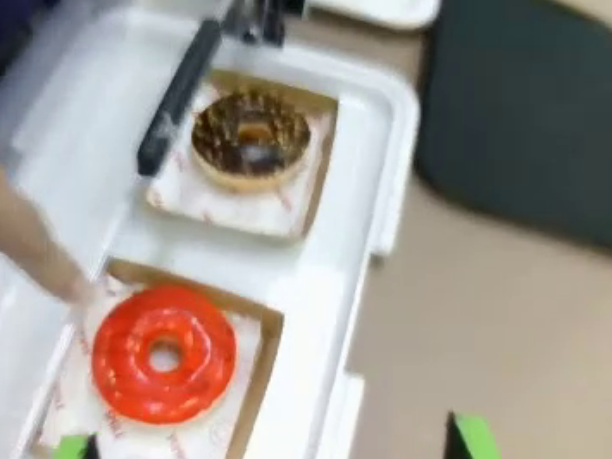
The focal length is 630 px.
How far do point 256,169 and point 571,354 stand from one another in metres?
0.286

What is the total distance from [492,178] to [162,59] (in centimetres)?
31.0

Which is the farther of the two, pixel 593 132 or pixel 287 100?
pixel 593 132

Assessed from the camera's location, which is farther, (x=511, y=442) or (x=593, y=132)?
(x=593, y=132)

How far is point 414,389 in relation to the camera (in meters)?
0.428

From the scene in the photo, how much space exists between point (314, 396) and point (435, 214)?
0.607 ft

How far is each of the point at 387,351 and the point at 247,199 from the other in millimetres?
155

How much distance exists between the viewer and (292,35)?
0.588 m

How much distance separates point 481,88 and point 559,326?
24.4cm

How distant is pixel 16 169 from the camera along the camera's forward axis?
0.447 meters

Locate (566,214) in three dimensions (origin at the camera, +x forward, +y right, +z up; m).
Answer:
(0.527, 0.233, 0.014)

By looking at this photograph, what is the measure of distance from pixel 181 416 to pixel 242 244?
14.4cm

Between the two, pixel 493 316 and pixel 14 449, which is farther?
pixel 493 316

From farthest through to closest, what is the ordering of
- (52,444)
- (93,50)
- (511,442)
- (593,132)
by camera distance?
(593,132) > (93,50) > (511,442) > (52,444)

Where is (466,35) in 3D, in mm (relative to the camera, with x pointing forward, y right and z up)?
(624, 172, 203)

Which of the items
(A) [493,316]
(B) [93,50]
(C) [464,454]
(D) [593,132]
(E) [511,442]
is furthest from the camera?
(D) [593,132]

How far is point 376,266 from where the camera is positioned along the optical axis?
47.2 centimetres

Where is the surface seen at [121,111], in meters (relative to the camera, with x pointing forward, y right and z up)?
(0.505, -0.154, 0.101)

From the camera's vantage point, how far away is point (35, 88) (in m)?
0.451

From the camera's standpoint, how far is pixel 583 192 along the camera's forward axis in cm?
54.3

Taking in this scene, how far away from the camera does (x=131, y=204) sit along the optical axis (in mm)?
458

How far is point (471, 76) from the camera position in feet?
1.945

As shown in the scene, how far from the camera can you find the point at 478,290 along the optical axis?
0.475 m
